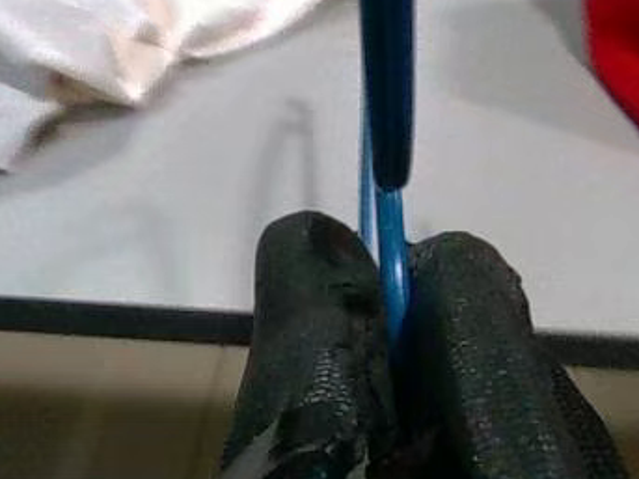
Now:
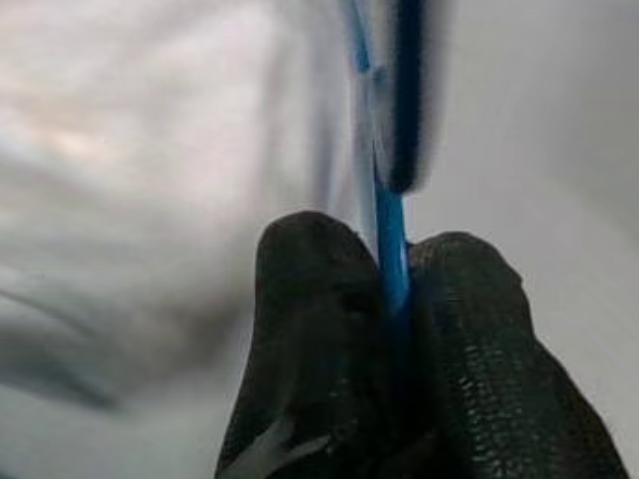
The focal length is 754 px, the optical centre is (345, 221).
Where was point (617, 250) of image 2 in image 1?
[515, 119]
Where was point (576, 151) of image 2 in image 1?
[466, 81]
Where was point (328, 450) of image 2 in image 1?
on the gripper
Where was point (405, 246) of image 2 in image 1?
on the gripper
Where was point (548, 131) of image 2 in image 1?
[442, 75]
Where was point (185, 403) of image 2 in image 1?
hidden
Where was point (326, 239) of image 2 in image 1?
on the gripper
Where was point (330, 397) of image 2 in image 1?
on the gripper
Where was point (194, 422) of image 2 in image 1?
hidden
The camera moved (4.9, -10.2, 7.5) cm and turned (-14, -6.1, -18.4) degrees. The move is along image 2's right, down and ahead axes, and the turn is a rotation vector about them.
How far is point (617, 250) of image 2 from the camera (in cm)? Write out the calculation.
In image 1: (515, 119)
Lens distortion: small
With the camera's turn undone = (515, 119) rotated by (14, 6.1, 18.4) degrees = (670, -3)
Parallax in y = -3 - 250 = -253 px
Pixels from centre = -3 - 221 = -224 px
Depth = (focal length * move down - pixels from centre * move ahead) / parallax = (754 * (-10.2) - (-224) * 7.5) / (-253) = (-7690.8 - (-1680)) / (-253) = -6010.8 / (-253) = 23.8 cm
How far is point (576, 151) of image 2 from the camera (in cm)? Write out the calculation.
In image 1: (466, 81)
Lens distortion: small
With the camera's turn undone = (466, 81) rotated by (14, 6.1, 18.4) degrees = (635, -61)
Parallax in y = -61 - 151 = -212 px
Pixels from centre = -61 - 221 = -282 px
Depth = (focal length * move down - pixels from centre * move ahead) / parallax = (754 * (-10.2) - (-282) * 7.5) / (-212) = (-7690.8 - (-2115)) / (-212) = -5575.8 / (-212) = 26.3 cm
